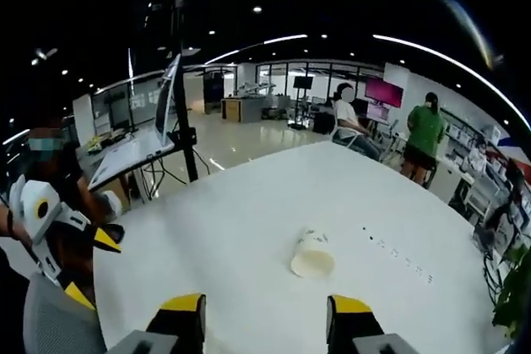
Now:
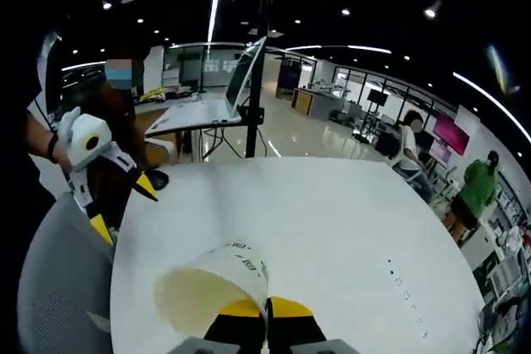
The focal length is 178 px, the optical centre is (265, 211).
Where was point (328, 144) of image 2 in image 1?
[268, 142]
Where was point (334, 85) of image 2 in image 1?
[259, 85]
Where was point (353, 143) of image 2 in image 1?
[291, 133]
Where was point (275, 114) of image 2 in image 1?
[208, 130]
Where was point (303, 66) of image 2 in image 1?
[225, 75]
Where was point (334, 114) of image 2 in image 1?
[265, 112]
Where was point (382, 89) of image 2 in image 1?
[306, 74]
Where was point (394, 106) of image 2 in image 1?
[321, 85]
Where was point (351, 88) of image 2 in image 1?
[275, 82]
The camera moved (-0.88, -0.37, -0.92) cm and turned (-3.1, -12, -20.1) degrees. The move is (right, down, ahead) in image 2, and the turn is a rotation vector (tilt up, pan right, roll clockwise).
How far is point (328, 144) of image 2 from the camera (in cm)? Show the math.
Same point in image 1: (268, 142)
Lens distortion: too large to triangulate
Depth: about 285.4 cm
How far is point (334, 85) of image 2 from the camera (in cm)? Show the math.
Same point in image 1: (259, 85)
Lens distortion: too large to triangulate
Depth: about 366.4 cm
